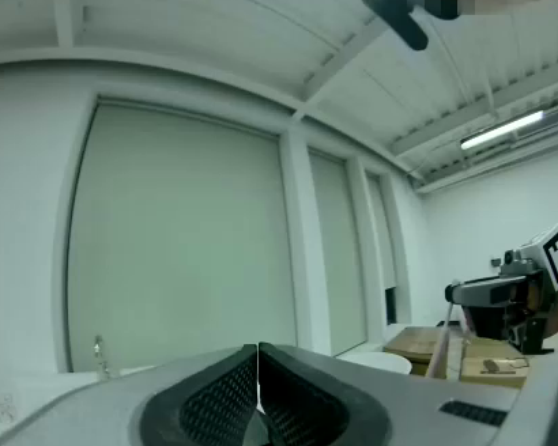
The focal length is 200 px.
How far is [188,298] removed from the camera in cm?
111.2

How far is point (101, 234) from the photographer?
908 millimetres

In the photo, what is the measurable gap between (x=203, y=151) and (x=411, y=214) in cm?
323.4

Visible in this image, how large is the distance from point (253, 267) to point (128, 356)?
0.998 m

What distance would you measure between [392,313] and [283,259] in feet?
6.962

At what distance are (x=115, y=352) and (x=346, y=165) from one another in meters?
2.853

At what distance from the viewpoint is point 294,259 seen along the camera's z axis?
5.381 ft

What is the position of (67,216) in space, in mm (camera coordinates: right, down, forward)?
(-1159, -65, 789)

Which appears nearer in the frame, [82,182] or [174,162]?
[82,182]

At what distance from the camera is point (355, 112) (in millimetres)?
2143

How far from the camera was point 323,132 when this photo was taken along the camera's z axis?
2.134m

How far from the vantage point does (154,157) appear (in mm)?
1217

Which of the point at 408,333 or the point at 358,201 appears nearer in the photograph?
the point at 408,333

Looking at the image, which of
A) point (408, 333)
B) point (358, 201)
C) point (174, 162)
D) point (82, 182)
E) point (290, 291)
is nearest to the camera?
point (82, 182)

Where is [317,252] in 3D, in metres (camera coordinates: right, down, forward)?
(0.315, 0.233, 1.649)

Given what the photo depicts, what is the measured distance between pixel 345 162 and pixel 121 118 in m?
2.380

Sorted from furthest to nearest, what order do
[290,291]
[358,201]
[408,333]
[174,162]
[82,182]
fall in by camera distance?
[358,201] → [408,333] → [290,291] → [174,162] → [82,182]

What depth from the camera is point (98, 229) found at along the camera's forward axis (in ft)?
2.969

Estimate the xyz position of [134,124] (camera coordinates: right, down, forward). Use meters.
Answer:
(-0.995, -0.733, 1.177)

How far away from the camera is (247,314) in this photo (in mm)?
1314

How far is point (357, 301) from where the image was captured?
206.3cm

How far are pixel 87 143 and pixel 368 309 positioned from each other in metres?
2.902

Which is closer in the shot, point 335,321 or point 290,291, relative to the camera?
point 290,291
